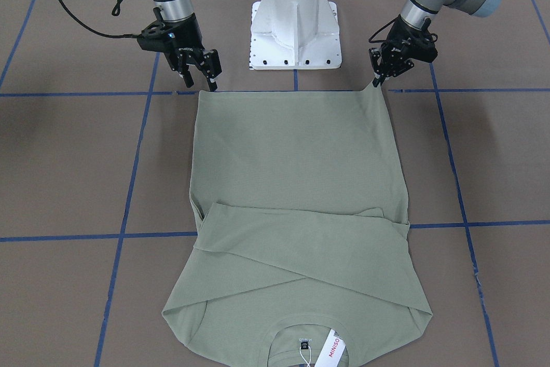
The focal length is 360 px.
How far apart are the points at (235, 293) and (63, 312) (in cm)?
35.0
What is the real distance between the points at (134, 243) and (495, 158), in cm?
90.5
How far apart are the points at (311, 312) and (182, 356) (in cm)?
26.8
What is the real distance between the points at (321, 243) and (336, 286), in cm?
10.0
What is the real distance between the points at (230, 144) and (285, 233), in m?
0.28
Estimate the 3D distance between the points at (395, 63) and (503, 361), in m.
0.71
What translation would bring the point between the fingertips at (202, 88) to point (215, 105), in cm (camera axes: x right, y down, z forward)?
1.6, 3.2, 5.1
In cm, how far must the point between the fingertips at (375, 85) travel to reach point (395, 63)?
8.6
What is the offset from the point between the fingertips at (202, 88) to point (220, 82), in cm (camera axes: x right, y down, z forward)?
1.8, -4.2, 9.4
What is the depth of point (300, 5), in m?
0.92
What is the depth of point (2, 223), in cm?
81.0
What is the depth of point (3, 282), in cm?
75.4
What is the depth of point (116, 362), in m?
0.70
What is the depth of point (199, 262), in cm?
77.5
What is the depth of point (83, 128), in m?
0.92
